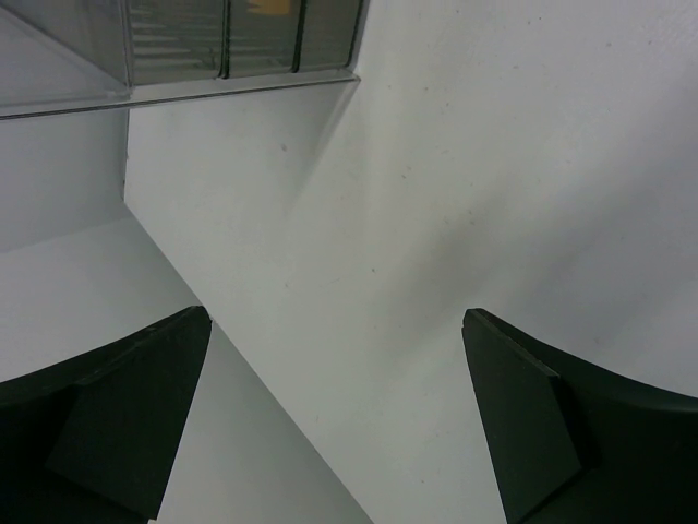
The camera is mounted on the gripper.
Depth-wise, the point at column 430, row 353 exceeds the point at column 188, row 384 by twenty-one centimetres.
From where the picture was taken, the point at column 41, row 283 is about sixty-two centimetres away.
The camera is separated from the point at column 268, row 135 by thirty-seven centimetres.
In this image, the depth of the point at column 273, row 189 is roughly forty centimetres.
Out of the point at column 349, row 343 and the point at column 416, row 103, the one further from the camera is the point at column 349, row 343.
